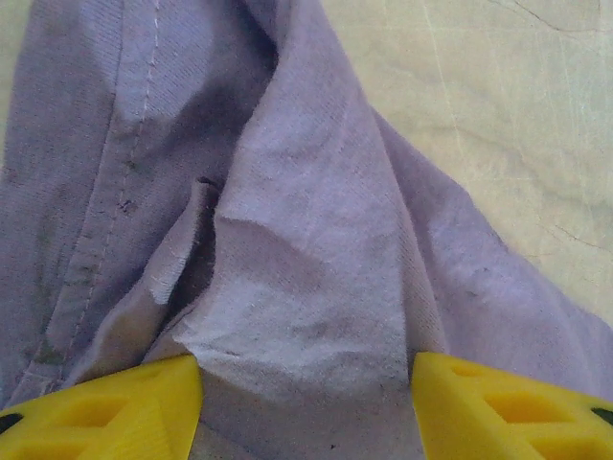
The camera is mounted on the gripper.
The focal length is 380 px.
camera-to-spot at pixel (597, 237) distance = 156 mm
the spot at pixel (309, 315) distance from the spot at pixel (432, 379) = 29 mm
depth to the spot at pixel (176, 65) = 81 mm
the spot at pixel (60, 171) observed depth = 76 mm
